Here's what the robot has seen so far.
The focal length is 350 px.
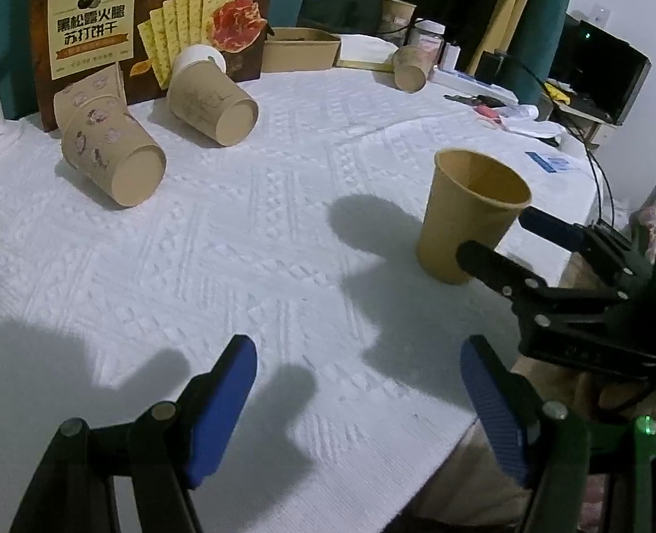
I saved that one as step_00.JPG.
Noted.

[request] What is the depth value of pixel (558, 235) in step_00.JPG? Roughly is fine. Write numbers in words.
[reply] Twenty-one centimetres.
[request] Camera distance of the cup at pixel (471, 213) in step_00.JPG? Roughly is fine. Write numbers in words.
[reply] Nineteen centimetres.
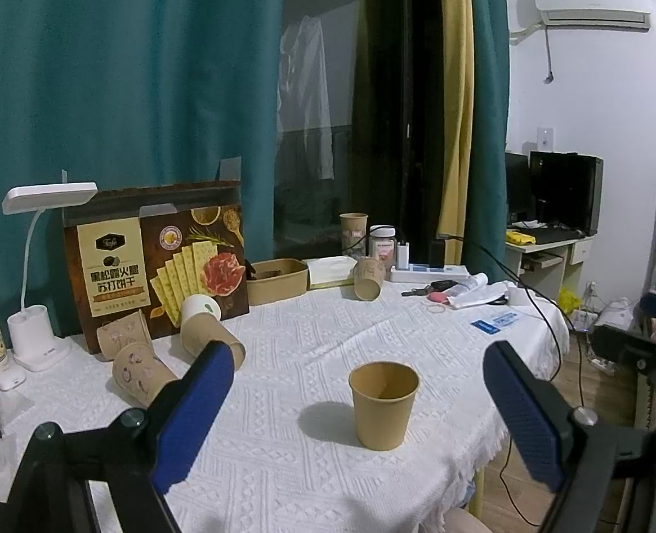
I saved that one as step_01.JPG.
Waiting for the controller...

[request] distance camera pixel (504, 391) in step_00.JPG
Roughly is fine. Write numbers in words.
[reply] Eight centimetres.
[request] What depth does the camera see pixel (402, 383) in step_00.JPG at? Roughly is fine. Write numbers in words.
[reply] Nineteen centimetres.
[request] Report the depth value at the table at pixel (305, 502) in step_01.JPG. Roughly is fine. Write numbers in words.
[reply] Twenty-six centimetres.
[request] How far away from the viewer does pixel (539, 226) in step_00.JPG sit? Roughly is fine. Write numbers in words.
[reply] Twenty-two centimetres.
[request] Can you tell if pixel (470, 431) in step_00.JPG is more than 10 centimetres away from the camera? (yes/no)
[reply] Yes.
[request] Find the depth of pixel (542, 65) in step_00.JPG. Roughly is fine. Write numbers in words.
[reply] Eighty-four centimetres.
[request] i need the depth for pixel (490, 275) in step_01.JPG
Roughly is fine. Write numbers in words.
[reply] One hundred twenty-three centimetres.
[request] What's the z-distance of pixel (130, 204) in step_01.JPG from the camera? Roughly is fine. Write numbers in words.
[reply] Forty-eight centimetres.
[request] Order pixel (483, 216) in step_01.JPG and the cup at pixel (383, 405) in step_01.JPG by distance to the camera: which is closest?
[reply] The cup at pixel (383, 405) in step_01.JPG.
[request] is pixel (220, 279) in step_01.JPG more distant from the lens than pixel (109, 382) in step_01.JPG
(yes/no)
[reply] Yes.
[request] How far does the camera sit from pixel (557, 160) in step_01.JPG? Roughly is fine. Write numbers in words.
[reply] One hundred sixty centimetres.
